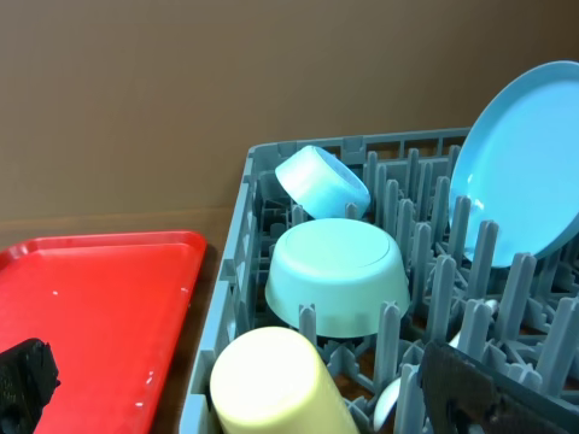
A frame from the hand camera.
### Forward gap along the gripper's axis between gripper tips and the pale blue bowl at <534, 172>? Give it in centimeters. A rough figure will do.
Roughly 26 centimeters.

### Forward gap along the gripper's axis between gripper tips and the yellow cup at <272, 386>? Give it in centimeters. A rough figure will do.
Roughly 5 centimeters.

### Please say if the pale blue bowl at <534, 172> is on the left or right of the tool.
Right.

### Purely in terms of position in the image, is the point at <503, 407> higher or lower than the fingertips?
Lower.

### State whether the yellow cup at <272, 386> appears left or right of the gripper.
Right.

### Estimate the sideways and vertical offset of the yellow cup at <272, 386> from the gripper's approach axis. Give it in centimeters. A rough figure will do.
Right by 2 centimeters / down by 7 centimeters.

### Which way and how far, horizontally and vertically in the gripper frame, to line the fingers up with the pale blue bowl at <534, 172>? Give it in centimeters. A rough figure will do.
Right by 27 centimeters / down by 4 centimeters.

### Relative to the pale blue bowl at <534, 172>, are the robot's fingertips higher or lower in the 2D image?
Lower.

